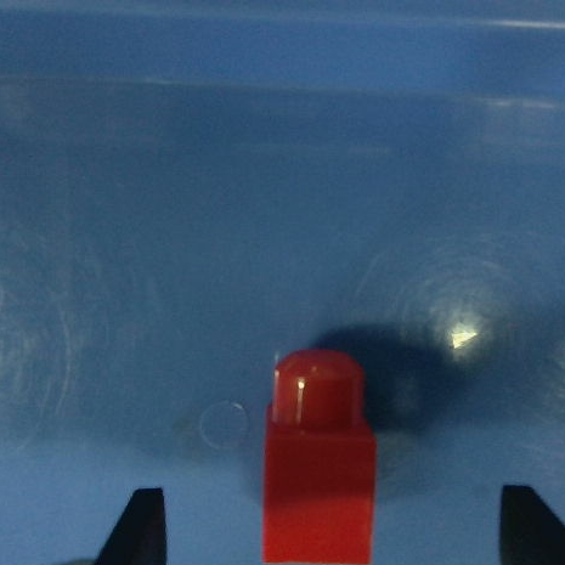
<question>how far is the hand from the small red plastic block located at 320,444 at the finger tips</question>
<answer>around 1.9 centimeters</answer>
